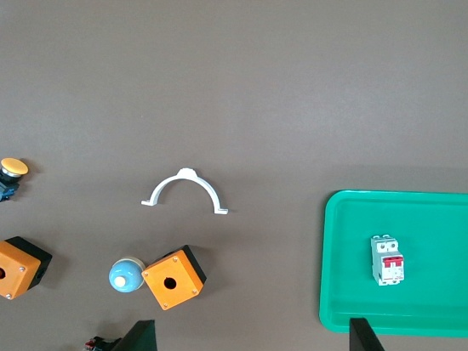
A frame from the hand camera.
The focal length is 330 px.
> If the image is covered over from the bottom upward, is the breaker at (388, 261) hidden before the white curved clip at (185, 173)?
yes
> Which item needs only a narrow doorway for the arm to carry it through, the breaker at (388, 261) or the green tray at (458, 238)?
the breaker
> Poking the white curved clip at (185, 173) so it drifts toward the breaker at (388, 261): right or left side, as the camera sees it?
left
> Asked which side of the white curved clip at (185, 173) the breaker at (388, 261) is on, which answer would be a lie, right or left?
left
